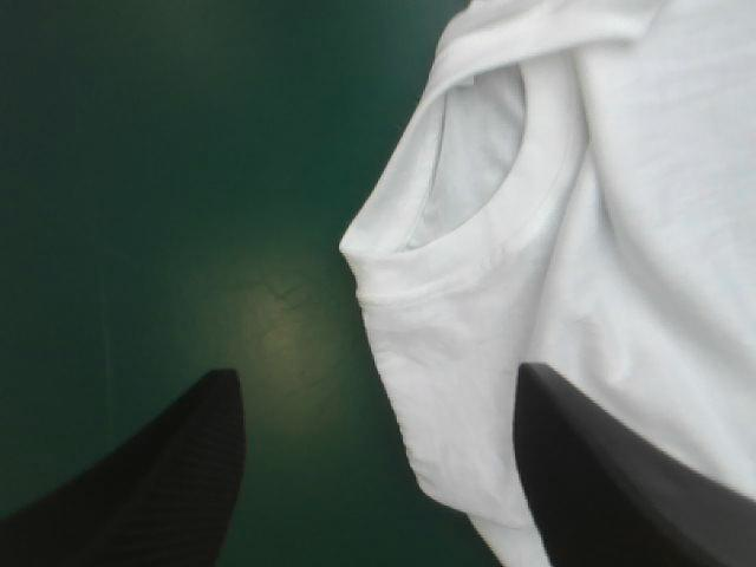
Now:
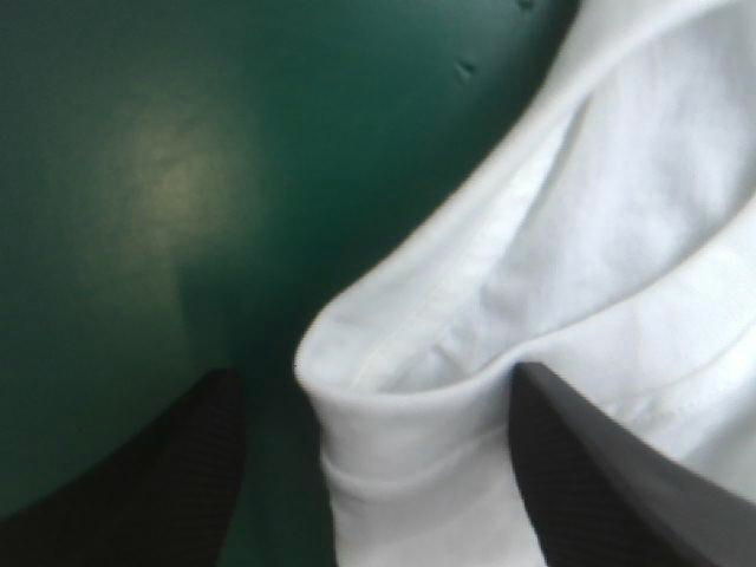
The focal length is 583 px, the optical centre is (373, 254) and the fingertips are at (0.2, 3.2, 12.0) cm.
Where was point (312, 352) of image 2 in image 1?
[346, 241]
